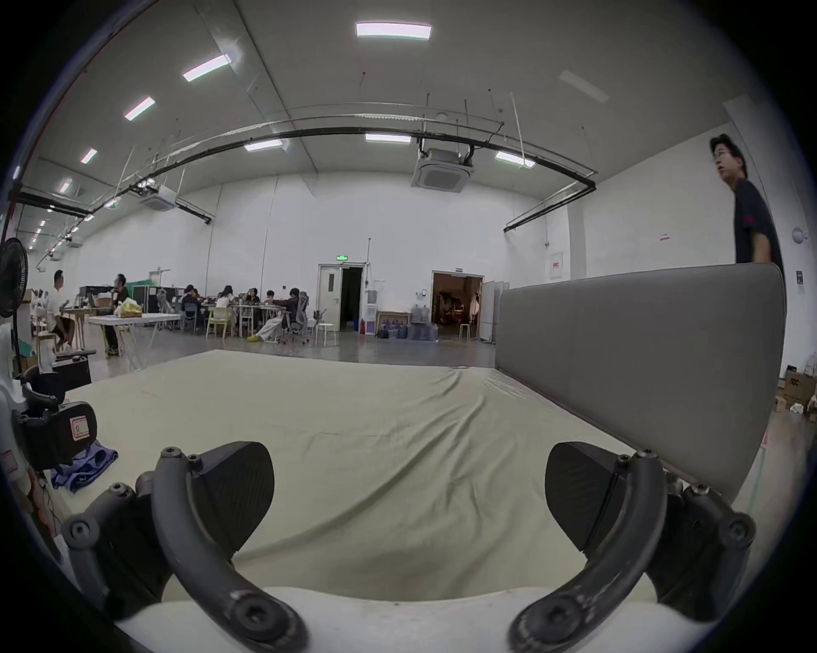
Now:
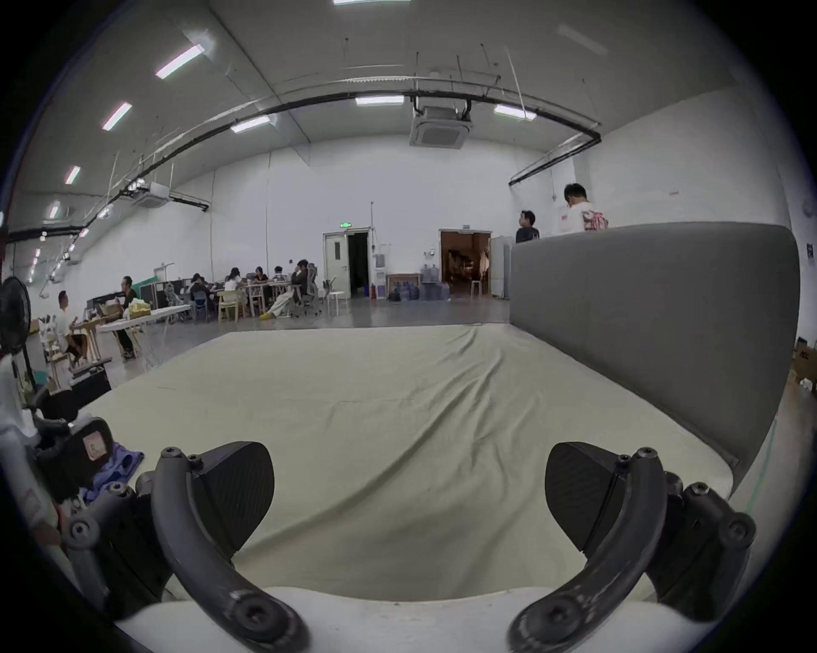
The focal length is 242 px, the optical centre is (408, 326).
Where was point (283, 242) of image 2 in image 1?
[279, 267]
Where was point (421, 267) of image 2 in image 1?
[411, 306]
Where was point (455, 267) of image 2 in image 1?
[446, 309]
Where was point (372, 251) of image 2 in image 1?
[365, 286]
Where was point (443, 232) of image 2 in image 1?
[436, 274]
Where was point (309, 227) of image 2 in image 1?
[305, 256]
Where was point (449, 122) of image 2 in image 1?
[451, 165]
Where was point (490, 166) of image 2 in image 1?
[487, 211]
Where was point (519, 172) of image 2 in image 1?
[515, 219]
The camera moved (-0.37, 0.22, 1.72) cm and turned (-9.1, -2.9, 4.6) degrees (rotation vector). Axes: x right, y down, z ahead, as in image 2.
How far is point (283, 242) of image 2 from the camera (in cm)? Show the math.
In image 1: (279, 267)
Lens distortion: too large to triangulate
Depth by eye ≈ 655.2 cm
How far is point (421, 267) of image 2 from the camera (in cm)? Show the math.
In image 1: (411, 306)
Lens distortion: small
Without the rotation = (411, 306) rotated by (9.1, 2.9, -4.6) degrees = (420, 266)
Disparity in x = 420 - 421 = -1 px, too small to triangulate
Depth by eye ≈ 702.8 cm
